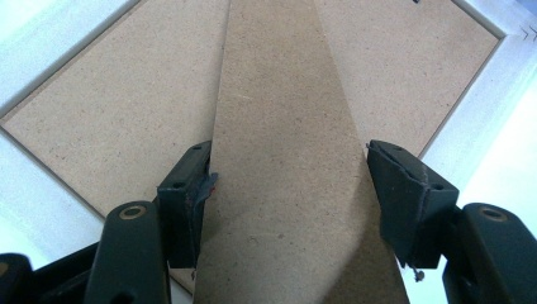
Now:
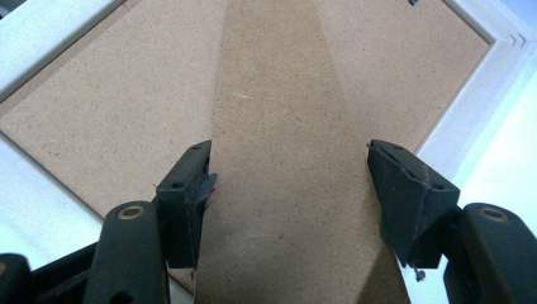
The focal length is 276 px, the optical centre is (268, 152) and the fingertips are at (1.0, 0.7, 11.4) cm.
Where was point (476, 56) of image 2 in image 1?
[486, 51]
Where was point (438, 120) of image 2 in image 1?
[448, 118]
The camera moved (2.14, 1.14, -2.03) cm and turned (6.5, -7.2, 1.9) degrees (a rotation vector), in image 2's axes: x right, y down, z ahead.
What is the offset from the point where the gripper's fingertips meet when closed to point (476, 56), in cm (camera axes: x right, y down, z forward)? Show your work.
Same point in image 1: (486, 51)
Lens distortion: small
Corrected for the turn = (486, 51) rotated by (-6.5, 7.2, -1.9) degrees = (535, 68)
Shift in x = 535 - 476 = 59 px
Pixels from centre = 535 - 268 = 267 px
Depth = (focal length × move right - pixels from centre × move ahead) / shift = (276 × 2.14 - 267 × (-2.03)) / 59 = (590.64 - (-542.01)) / 59 = 1132.65 / 59 = 19.2 cm
Right of the camera ≈ 14.7 cm
Down from the camera ≈ -6.8 cm
From the fingertips = (right, down, depth) - fingertips = (14.7, -6.8, 19.2) - (1.0, 0.7, 11.4) = (13.7, -7.5, 7.8) cm
Between the fingers? no
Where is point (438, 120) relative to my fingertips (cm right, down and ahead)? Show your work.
Same point in image 1: (448, 118)
Lens distortion: small
Corrected for the turn = (448, 118) rotated by (-6.5, 7.2, -1.9) degrees = (499, 141)
Shift in x = 499 - 438 = 61 px
Pixels from centre = 499 - 268 = 231 px
Depth = (focal length × move right - pixels from centre × move ahead) / shift = (276 × 2.14 - 231 × (-2.03)) / 61 = (590.64 - (-468.93)) / 61 = 1059.57 / 61 = 17.4 cm
Right of the camera = (x - centre x) × depth / focal length = (438 - 268) × 17.4 / 276 = 10.7 cm
Down from the camera = (y - centre y) × depth / focal length = (120 - 152) × 17.4 / 276 = -2.0 cm
From the fingertips = (right, down, depth) - fingertips = (10.7, -2.0, 17.4) - (1.0, 0.7, 11.4) = (9.7, -2.7, 6.0) cm
Between the fingers? no
